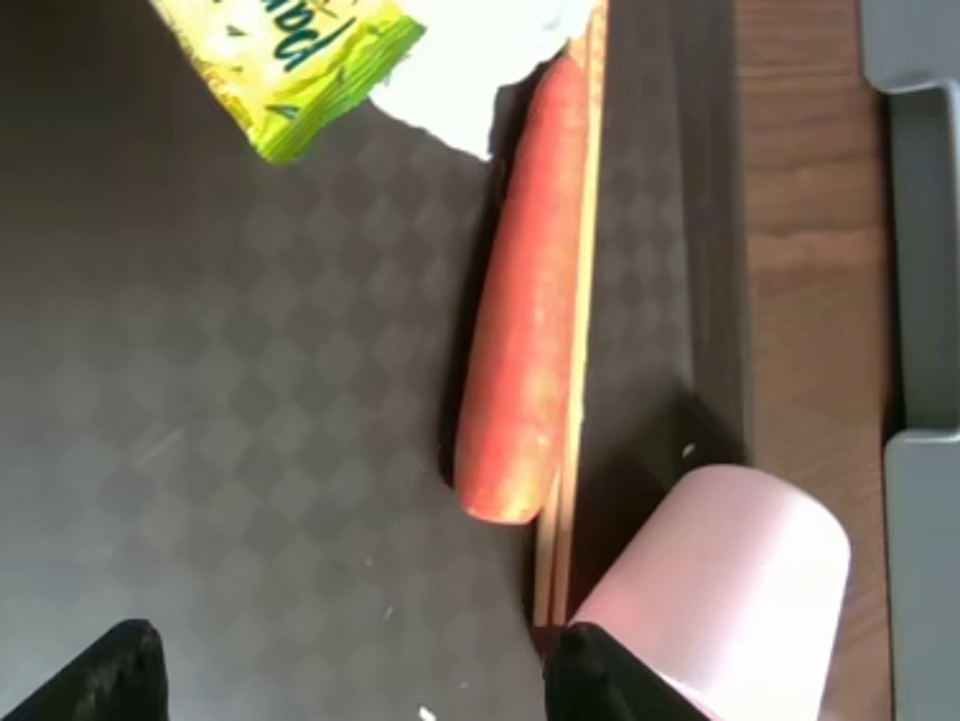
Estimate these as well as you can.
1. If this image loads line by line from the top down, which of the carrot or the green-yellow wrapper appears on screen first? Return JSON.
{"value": "the green-yellow wrapper"}
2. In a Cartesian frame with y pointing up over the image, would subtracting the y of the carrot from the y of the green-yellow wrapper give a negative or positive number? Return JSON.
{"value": "positive"}
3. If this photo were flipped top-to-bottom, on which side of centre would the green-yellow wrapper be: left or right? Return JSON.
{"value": "left"}
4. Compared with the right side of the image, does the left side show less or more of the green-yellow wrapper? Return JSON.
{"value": "more"}
